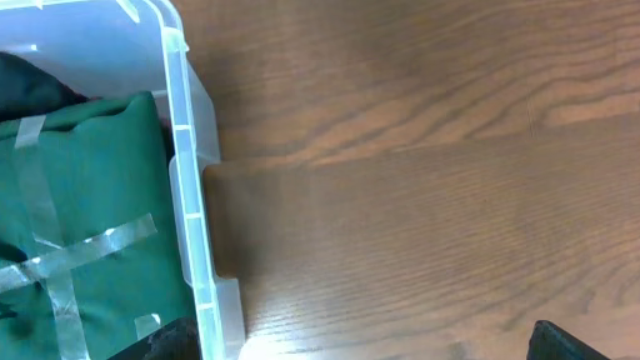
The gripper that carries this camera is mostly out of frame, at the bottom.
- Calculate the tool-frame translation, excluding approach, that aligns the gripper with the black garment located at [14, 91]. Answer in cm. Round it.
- 23 cm to the left, 3 cm up
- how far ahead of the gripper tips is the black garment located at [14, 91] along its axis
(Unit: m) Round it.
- 0.19 m
